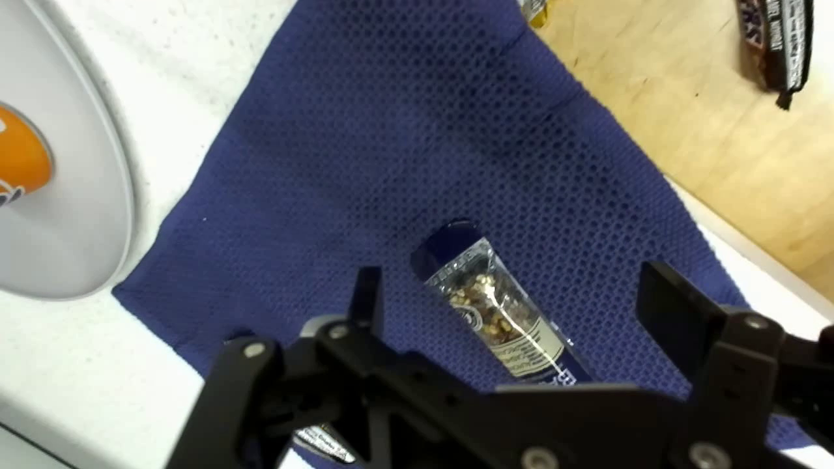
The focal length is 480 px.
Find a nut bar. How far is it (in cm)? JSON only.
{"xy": [501, 307], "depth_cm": 24.2}
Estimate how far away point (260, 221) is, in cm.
27.5
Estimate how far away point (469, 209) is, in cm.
23.6
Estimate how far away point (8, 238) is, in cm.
34.5
